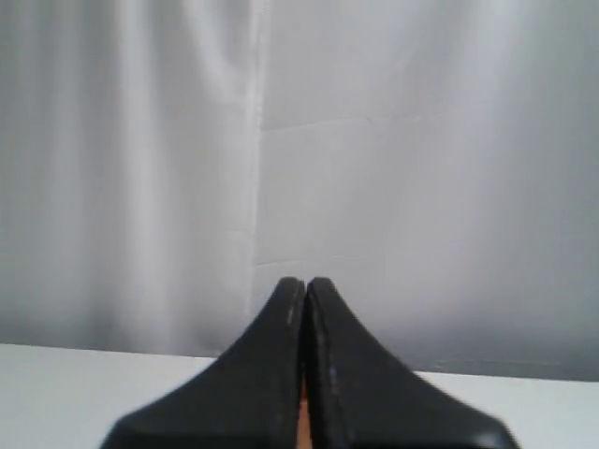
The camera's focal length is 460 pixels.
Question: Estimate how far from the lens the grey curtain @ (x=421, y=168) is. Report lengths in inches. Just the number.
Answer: 30.4

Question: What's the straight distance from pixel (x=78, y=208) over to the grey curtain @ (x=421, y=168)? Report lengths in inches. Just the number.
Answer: 26.1

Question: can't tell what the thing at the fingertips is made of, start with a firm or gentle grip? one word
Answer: Gentle

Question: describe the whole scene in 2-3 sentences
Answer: A plain white surface runs across the bottom of the view, with a pale grey curtain hanging behind it. Two dark gripper fingers come up from the bottom edge and nearly meet at their tips. Something orange-brown shows partly between and behind them, but most of it is hidden.

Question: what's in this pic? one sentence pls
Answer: Black gripper fingers reach over a white surface with a mostly hidden orange-brown object at the fingers and a grey curtain behind.

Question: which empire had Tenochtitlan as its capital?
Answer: The Aztec Empire

